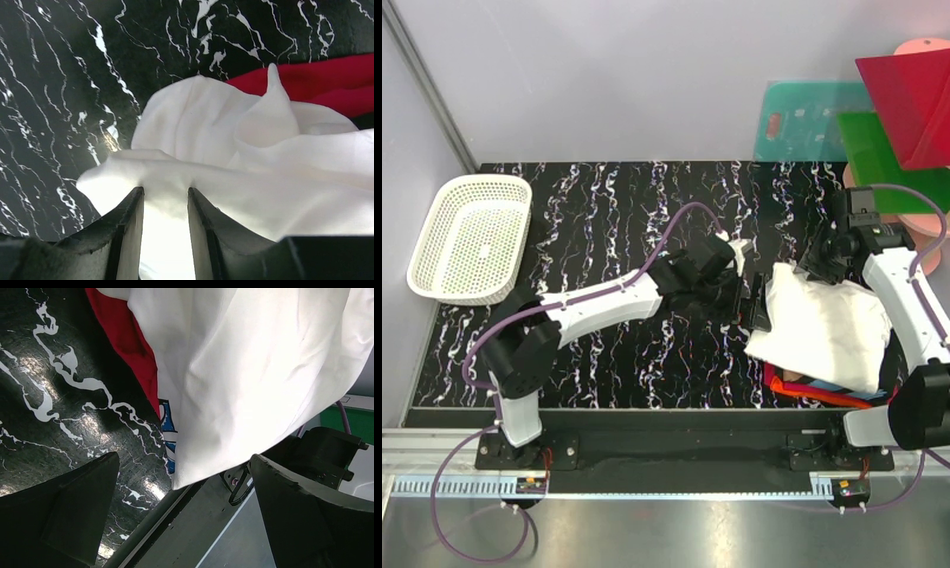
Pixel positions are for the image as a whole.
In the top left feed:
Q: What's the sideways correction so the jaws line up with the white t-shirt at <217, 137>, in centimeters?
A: Right: 3.7 centimeters.
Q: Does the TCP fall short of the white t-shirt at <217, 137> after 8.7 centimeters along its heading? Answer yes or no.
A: No.
